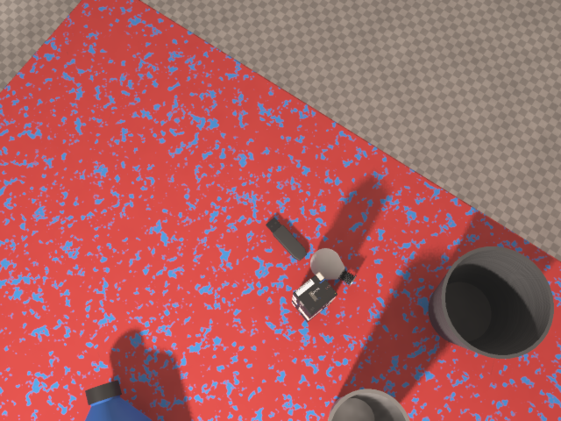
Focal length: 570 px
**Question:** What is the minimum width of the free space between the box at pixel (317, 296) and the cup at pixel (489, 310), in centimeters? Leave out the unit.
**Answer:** 9

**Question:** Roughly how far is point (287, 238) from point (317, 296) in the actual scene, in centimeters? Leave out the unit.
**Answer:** 11

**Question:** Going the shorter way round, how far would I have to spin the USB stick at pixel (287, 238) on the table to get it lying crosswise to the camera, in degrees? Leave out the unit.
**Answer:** 48

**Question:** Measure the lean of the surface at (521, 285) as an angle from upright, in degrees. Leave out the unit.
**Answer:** 8

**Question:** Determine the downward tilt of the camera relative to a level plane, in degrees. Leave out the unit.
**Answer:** 75

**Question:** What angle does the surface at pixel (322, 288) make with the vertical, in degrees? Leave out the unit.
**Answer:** 90

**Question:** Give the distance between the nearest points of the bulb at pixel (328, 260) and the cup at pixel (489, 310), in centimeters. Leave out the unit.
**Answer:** 7

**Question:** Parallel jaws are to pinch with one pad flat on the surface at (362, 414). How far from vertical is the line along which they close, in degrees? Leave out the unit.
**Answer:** 0

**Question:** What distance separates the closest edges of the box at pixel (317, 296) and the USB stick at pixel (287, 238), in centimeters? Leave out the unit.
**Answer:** 3

